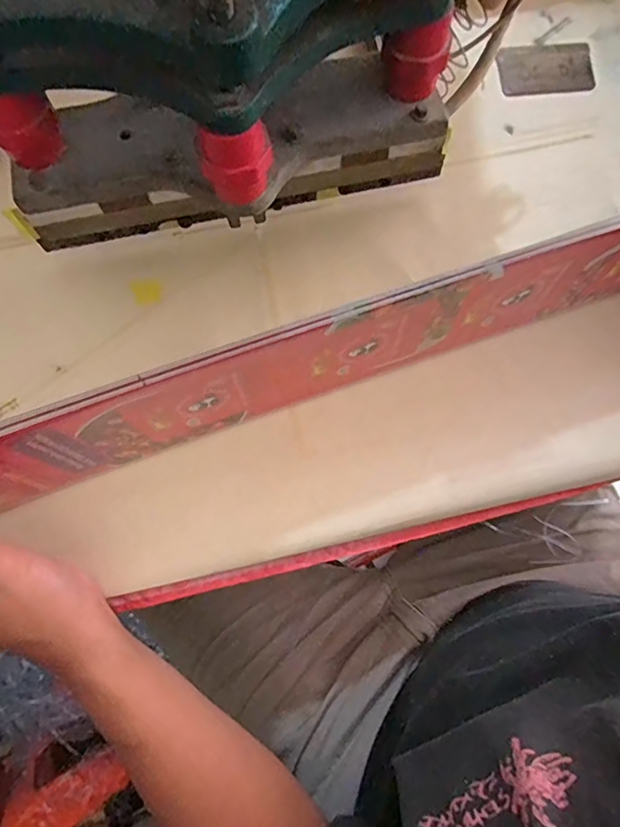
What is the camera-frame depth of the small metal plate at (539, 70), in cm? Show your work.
Edges: (497, 72), (592, 65)
True size across the line of sight ≈ 8.2 cm
Size in pixels = √((592 - 497)² + (72 - 65)²) = 95 px
Focal length ≈ 500 px
Depth = focal length × true size / size in pixels = 500 × 8.2 / 95 = 43.2 cm
